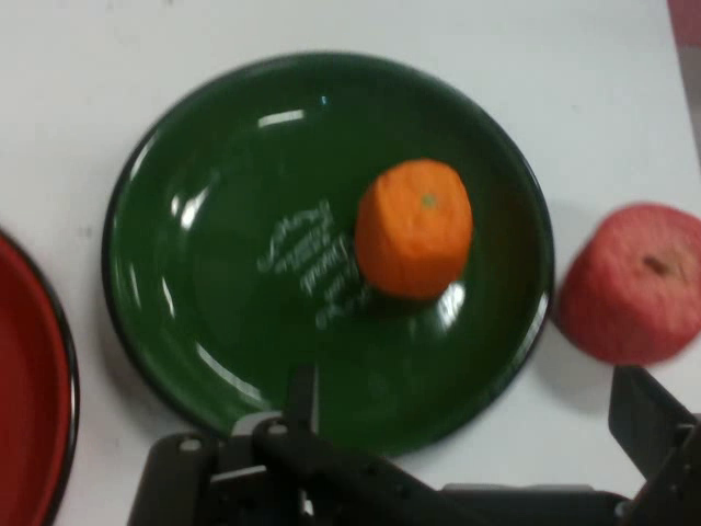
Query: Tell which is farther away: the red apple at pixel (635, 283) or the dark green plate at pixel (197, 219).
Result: dark green plate
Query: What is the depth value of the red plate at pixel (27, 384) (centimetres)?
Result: 30.9
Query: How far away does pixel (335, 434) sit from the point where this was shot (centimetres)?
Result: 31.3
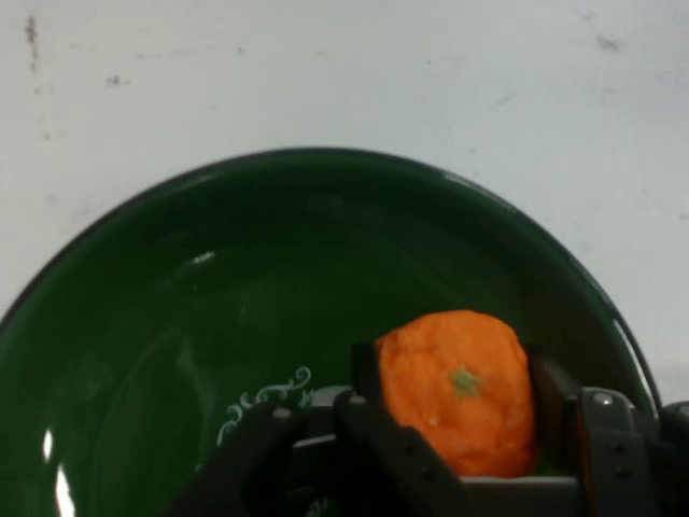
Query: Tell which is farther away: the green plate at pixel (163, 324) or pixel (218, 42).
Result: pixel (218, 42)
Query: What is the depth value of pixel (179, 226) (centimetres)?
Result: 24.1
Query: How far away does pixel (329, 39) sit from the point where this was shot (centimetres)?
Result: 31.5
